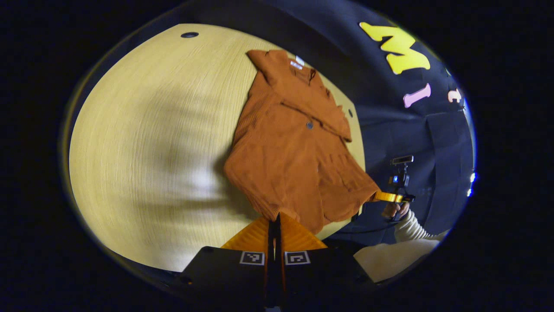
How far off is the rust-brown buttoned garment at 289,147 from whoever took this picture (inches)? 10.1in.
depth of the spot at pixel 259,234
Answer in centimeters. 8.7cm.
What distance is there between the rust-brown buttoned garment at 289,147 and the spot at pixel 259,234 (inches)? 7.7in.
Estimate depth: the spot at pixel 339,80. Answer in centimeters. 48.3cm.
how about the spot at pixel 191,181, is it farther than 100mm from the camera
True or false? True.
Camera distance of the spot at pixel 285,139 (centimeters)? 25.3cm.
